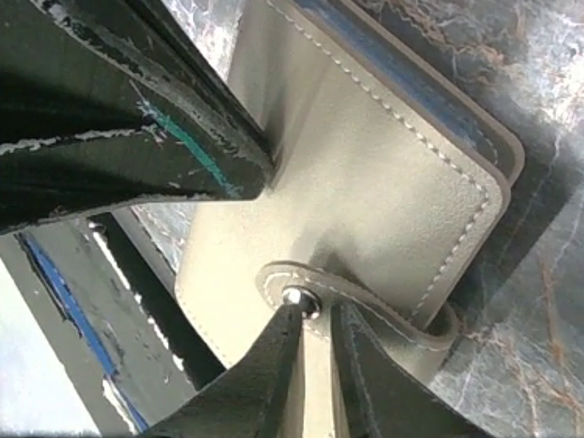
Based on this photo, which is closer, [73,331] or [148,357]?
[148,357]

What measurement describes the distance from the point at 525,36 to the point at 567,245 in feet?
0.127

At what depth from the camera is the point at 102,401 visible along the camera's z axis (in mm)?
333

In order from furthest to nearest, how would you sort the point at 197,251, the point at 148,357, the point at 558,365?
the point at 148,357, the point at 197,251, the point at 558,365

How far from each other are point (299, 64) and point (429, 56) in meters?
0.027

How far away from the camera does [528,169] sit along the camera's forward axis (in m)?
0.124

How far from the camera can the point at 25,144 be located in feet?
0.407

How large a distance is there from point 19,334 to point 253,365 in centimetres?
36.1

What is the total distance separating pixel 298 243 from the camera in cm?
15.7

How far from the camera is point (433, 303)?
0.438 ft

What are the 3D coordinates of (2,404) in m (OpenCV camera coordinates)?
(-0.221, 0.142, 0.519)

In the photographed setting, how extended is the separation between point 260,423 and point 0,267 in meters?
0.368

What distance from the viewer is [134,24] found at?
115 mm

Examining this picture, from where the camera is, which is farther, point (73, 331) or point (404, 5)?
point (73, 331)

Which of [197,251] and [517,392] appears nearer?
[517,392]

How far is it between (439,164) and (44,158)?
0.254 ft

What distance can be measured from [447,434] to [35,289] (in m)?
0.326

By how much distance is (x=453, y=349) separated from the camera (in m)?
0.151

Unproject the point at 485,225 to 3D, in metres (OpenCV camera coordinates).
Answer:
(0.035, 0.001, 0.120)

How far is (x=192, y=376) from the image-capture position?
0.260 m

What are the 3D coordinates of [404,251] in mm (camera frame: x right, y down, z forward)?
(23, 7, 135)

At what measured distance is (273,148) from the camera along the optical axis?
157mm

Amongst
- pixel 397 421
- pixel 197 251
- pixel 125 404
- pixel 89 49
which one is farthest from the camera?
pixel 125 404
